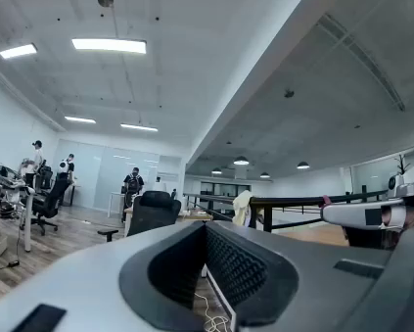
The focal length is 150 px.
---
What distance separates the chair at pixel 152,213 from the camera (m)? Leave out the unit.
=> 1.46
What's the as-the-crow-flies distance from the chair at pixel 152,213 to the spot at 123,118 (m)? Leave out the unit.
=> 5.19
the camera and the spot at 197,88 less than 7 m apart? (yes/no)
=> Yes
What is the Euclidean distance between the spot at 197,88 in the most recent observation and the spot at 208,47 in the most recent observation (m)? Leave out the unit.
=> 1.36
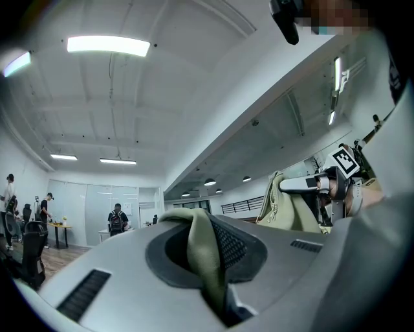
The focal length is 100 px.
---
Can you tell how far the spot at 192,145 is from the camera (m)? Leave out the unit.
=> 2.22
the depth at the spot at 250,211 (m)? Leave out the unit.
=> 6.39
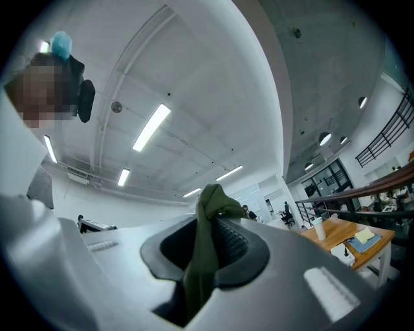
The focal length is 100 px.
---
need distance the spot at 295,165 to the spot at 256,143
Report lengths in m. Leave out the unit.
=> 3.45
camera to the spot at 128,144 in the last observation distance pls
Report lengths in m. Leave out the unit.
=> 2.56
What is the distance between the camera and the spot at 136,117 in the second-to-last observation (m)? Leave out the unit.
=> 2.26
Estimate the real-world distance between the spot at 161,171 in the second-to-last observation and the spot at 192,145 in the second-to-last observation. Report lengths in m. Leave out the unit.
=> 2.94
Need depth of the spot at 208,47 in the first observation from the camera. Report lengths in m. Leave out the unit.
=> 2.36
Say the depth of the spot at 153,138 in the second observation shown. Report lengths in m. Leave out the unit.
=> 3.25
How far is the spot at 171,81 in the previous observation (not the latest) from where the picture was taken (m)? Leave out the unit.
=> 1.69
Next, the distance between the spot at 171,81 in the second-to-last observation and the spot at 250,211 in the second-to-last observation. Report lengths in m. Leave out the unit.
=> 8.04
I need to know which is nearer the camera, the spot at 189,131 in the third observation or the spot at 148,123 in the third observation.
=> spot at 148,123 in the third observation
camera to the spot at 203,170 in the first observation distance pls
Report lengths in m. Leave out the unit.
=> 7.23
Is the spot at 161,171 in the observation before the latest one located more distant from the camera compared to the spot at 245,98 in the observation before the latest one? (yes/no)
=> Yes
